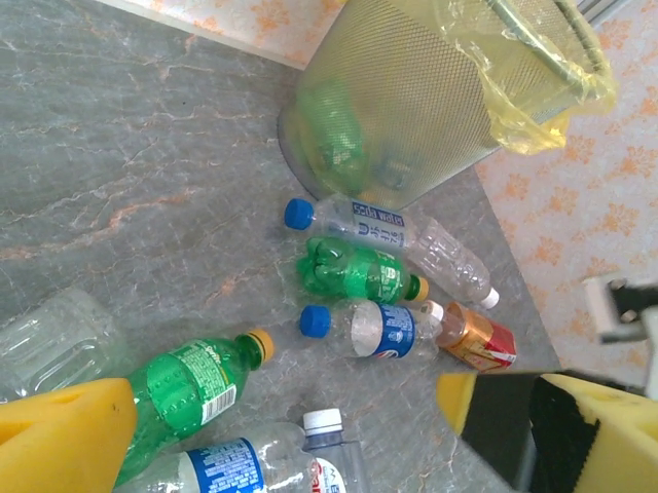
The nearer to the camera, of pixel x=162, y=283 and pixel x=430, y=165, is pixel x=162, y=283.
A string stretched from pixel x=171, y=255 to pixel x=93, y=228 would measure 66 mm.
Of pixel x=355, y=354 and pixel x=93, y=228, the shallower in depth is pixel x=93, y=228.
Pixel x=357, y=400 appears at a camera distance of 408 mm.
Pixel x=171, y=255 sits 364 mm from the camera.
